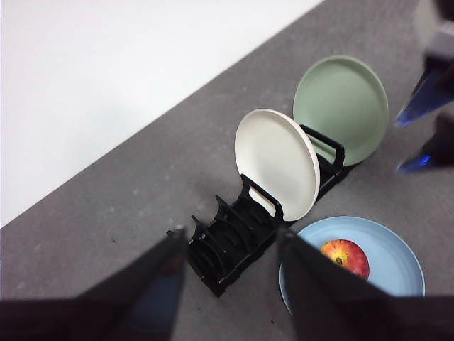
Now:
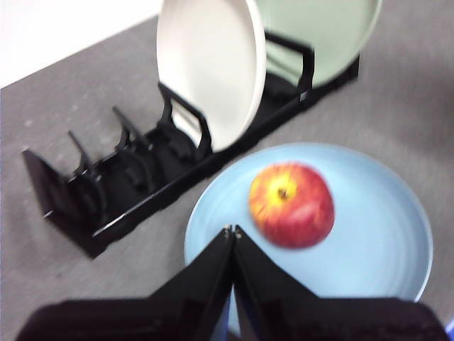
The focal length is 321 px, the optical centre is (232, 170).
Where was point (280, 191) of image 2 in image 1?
[338, 260]
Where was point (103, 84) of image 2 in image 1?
[182, 156]
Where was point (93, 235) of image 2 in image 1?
[219, 282]
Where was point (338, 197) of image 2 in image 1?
[369, 252]
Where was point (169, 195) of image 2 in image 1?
[259, 253]
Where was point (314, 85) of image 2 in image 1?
[345, 165]
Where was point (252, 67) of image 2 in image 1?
[308, 176]
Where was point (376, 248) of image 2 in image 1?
[394, 285]
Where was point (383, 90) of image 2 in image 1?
[392, 165]
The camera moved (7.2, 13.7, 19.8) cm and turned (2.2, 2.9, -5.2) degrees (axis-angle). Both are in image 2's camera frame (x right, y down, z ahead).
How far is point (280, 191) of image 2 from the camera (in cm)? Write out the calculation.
In image 1: (338, 260)
Lens distortion: small
Without the rotation = (338, 260) rotated by (-2.2, -2.9, 5.2) degrees = (312, 281)
Parallax in y = 281 − 191 = 90 px
Pixels from centre = 281 − 170 = 111 px
Depth = (focal length × move down − pixels from centre × move ahead) ÷ parallax = (321 × 13.7 − 111 × 19.8) ÷ 90 = (4397.7 − 2197.8) ÷ 90 = 2199.9 ÷ 90 = 24.4 cm
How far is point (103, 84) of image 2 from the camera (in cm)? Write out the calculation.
In image 1: (182, 156)
Lens distortion: small
Without the rotation = (182, 156) rotated by (-2.2, -2.9, 5.2) degrees = (166, 163)
Parallax in y = 163 − 84 = 79 px
Pixels from centre = 163 − 170 = -7 px
Depth = (focal length × move down − pixels from centre × move ahead) ÷ parallax = (321 × 13.7 − (-7) × 19.8) ÷ 79 = (4397.7 − (-138.6)) ÷ 79 = 4536.3 ÷ 79 = 57.4 cm
